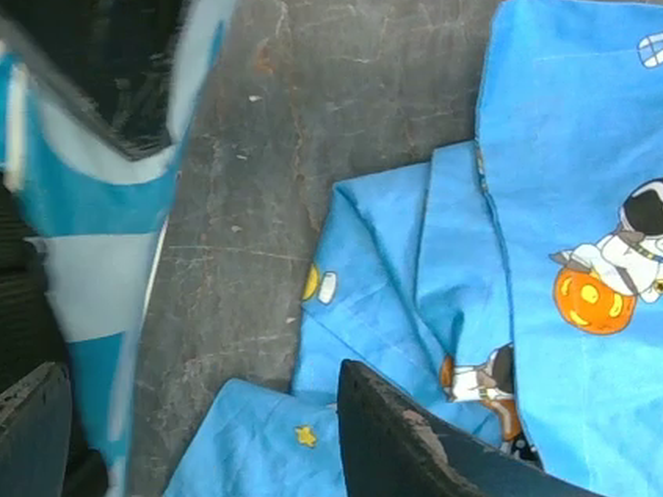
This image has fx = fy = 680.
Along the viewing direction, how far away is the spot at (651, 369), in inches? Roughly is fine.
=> 12 inches.
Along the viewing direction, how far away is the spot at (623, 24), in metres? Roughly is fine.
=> 0.32 metres.
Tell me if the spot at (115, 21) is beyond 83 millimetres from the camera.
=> Yep.
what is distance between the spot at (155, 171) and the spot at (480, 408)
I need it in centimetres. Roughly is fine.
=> 20 centimetres.
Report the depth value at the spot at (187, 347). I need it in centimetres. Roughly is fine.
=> 36 centimetres.
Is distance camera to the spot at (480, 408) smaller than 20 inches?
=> Yep.
